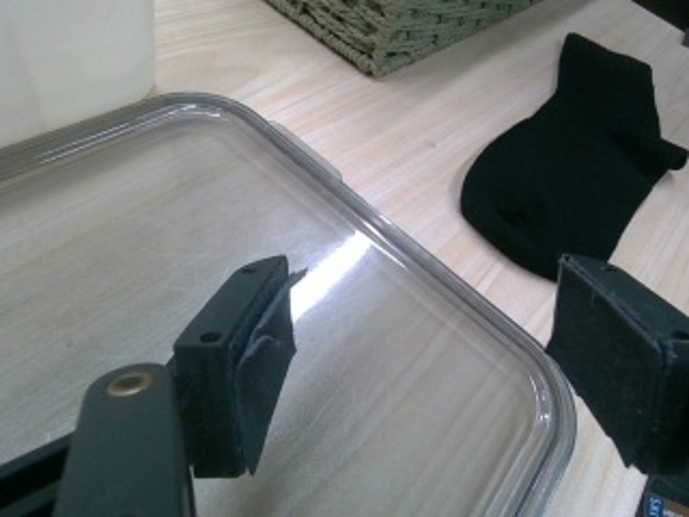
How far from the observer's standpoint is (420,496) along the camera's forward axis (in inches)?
5.31

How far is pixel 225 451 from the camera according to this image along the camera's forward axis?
0.233 feet

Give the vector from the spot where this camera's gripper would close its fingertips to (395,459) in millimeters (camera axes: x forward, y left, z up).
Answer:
(27, 3, -53)

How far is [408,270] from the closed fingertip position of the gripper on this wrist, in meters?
0.071

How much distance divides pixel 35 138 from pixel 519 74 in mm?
271

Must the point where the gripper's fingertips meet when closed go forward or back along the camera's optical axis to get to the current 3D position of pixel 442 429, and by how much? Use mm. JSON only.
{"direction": "forward", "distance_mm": 36}

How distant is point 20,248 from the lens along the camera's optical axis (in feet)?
0.503

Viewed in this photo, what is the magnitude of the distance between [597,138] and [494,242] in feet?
0.408

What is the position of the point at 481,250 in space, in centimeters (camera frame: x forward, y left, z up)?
(19.9, -6.0, 0.3)

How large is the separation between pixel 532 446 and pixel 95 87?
0.658 ft

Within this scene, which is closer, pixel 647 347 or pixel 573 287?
pixel 647 347

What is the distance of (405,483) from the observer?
5.37 inches

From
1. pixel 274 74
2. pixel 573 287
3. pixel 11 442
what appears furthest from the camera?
pixel 274 74

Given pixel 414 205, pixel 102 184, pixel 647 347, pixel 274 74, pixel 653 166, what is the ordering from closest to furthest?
pixel 647 347 < pixel 102 184 < pixel 414 205 < pixel 274 74 < pixel 653 166

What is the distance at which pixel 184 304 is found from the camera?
0.506 feet

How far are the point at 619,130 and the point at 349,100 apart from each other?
171 millimetres

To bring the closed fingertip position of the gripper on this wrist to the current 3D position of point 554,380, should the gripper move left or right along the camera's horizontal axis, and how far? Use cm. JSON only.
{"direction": "right", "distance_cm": 5.7}

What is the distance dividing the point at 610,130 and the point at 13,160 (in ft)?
0.986

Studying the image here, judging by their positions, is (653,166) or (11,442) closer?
(11,442)

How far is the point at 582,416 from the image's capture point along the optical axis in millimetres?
162

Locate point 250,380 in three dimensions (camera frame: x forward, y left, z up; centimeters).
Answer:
(7.5, 1.5, -1.9)

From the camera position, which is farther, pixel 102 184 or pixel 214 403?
pixel 102 184

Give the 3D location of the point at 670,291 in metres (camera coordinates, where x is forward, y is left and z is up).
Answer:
(0.210, -0.156, -0.016)

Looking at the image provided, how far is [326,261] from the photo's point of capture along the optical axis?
0.177 m

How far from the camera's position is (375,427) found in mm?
144

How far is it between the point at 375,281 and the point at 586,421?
9.2 centimetres

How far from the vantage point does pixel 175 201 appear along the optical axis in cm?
17.7
